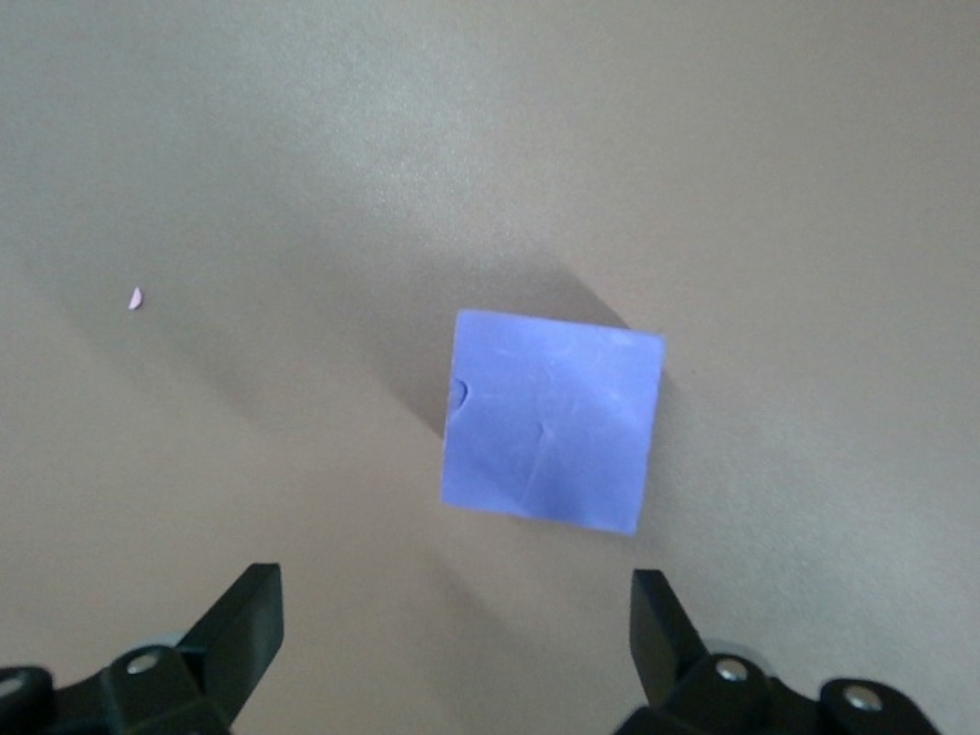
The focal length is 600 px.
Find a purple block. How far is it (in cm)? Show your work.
Position in the image: (553, 398)
Edges: (449, 405), (650, 435)
Apparent span = √((650 − 449)² + (435 − 405)²) = 203 px
Real span ≈ 6.0 cm
Distance = focal length × real span ÷ apparent span = 600 × 6.0 ÷ 203 = 17.7 cm
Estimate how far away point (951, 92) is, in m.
0.211
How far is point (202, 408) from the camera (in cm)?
24.2
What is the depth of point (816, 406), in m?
0.225
